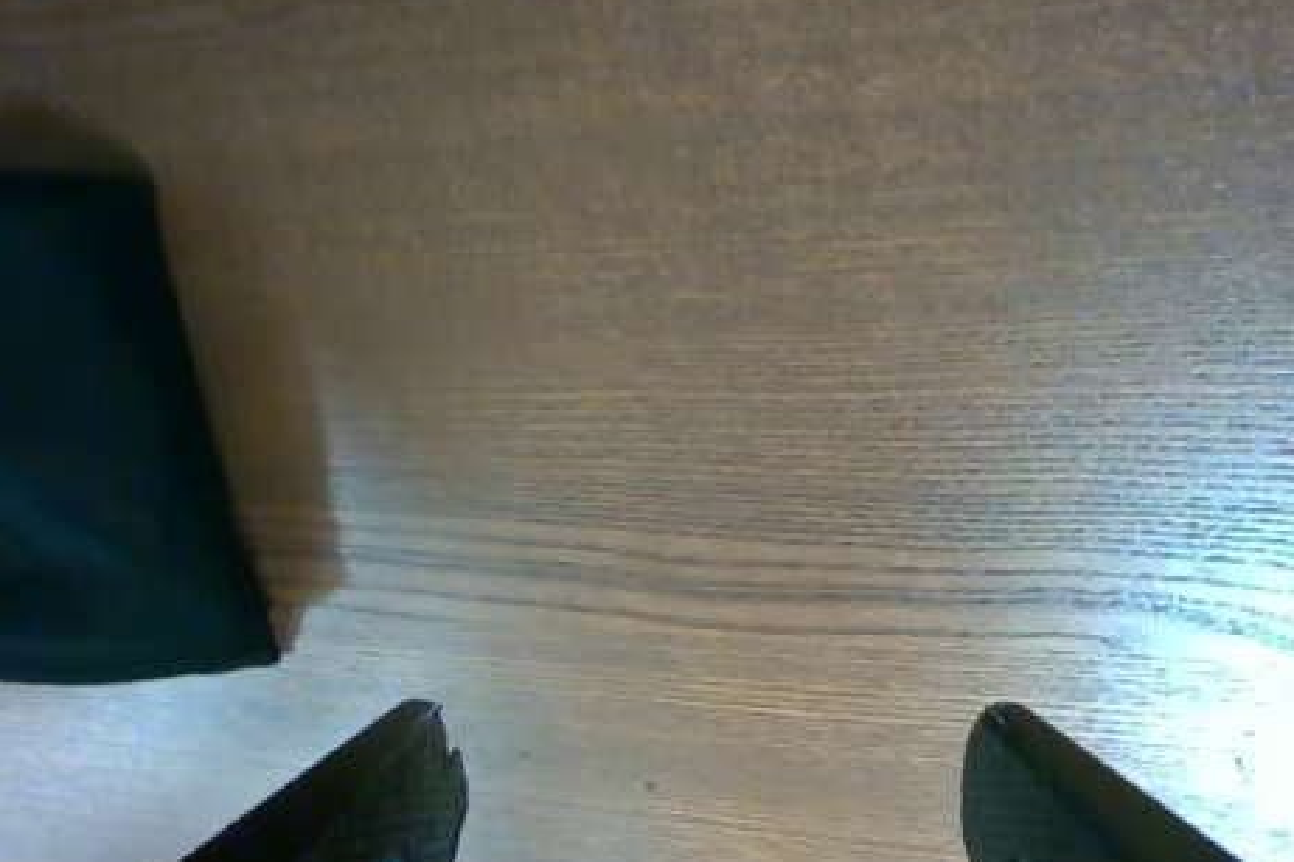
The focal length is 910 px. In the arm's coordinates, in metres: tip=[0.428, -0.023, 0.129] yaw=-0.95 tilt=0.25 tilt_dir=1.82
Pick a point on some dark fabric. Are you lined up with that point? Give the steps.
Dark fabric: at (32, 560)
Where the gripper would land: (842, 380)
Error right in the picture ~ -0.245 m
Error up in the picture ~ -0.071 m
Picture right, in the arm's axes = (cos(yaw), sin(yaw)) = (cos(-0.95), sin(-0.95)) = (0.582, -0.813)
Picture up, in the arm's axes = (-sin(yaw), cos(yaw)) = (0.813, 0.582)
Move = error right * picture right + error up * picture up = -0.245 * (0.582, -0.813) + (-0.071) * (0.813, 0.582) = (-0.200, 0.158) m
Goal = tip + move = (0.428, -0.023) + (-0.200, 0.158) = (0.228, 0.135) m
Length of the move = sqrt((-0.200)**2 + 0.158**2) = 0.255 m
Lined up (within 0.02 m)? 0.255 >= 0.02, so no
